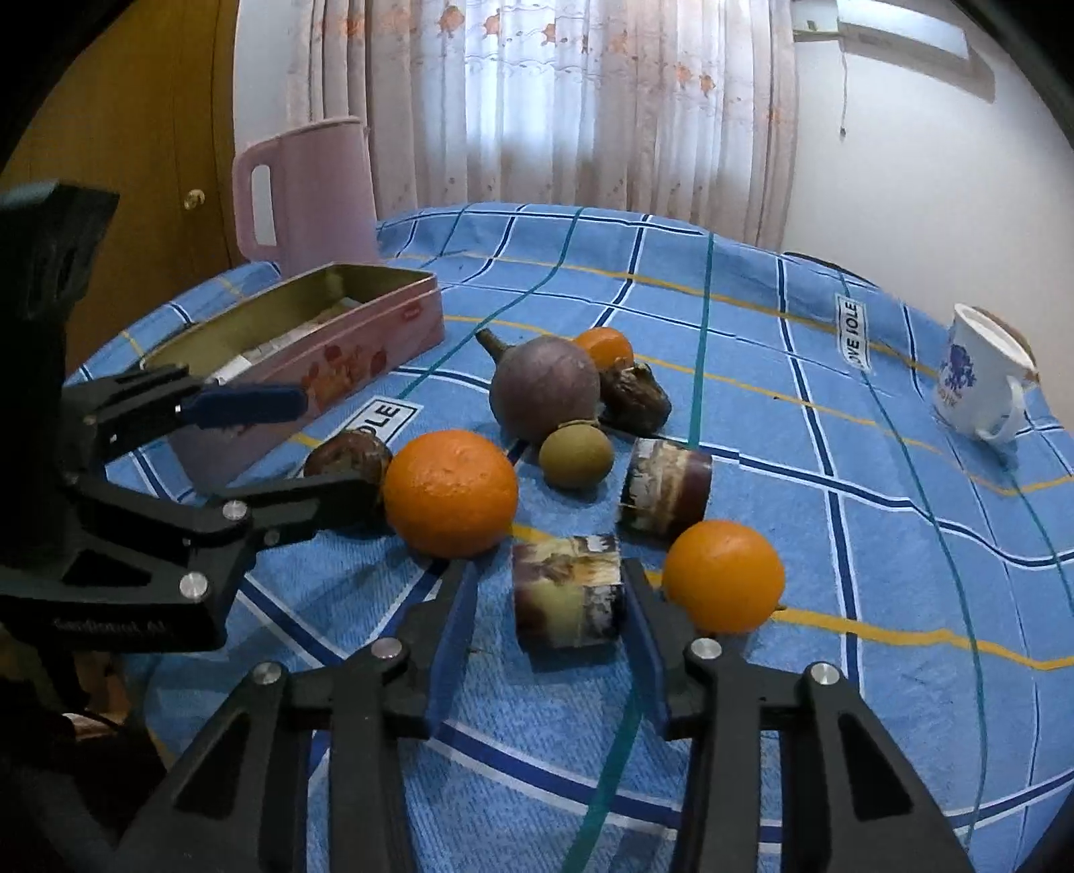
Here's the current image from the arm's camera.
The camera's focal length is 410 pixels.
Q1. Find the true width of the green-brown longan. Use centimetres. Roughly is fine.
A1. 3

Q2. Now find how far the green-brown longan at (576, 458) is from the purple round fruit at (544, 388). Use centimetres. Roughly is fine.
A2. 3

Q3. Seen from the camera, which is farther off, the dark dried fruit at (635, 397) or the small orange?
A3. dark dried fruit

Q4. depth check: the pink jug vs the purple round fruit at (544, 388), which is farther
A4. pink jug

Q5. Could you estimate how far the green-brown longan is from the camera? Use centimetres. Roughly is fine.
A5. 16

